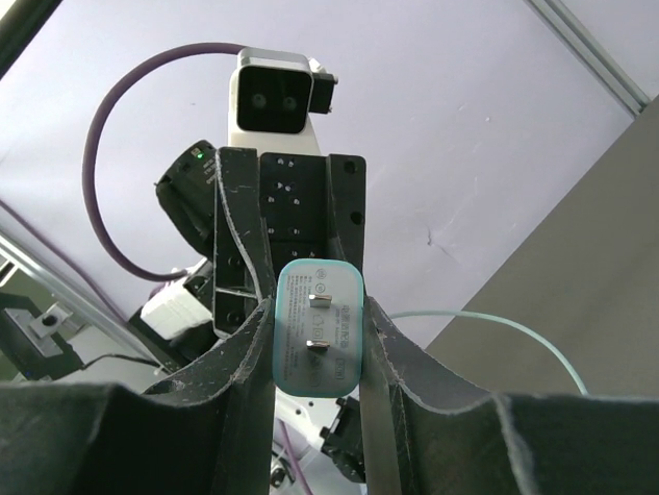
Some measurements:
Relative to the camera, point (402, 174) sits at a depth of 820 mm.
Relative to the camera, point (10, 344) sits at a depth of 717 mm.
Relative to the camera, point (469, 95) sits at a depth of 800 mm.
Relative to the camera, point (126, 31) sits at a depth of 739 mm.
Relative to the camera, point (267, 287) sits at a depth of 179 mm.
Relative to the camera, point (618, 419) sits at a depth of 34 mm.
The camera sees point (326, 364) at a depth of 87 mm.
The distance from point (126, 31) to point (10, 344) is 598 mm.
